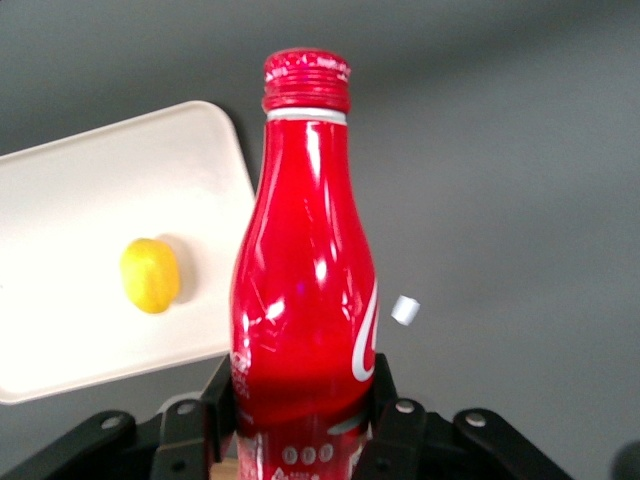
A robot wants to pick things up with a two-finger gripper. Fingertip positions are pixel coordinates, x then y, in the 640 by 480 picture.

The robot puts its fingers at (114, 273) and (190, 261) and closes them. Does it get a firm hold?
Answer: Yes

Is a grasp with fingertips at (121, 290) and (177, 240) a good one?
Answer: Yes

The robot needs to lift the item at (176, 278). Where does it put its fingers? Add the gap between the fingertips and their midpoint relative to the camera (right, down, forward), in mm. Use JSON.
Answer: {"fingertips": [[125, 238], [175, 310]], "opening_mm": 88, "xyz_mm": [-177, 35, 391]}

